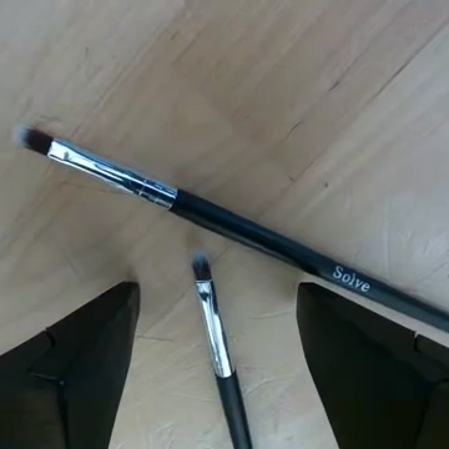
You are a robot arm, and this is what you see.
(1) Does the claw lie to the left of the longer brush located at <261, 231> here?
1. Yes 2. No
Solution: 1. Yes
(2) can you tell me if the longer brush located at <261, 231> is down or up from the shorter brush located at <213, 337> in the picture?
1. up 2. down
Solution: 1. up
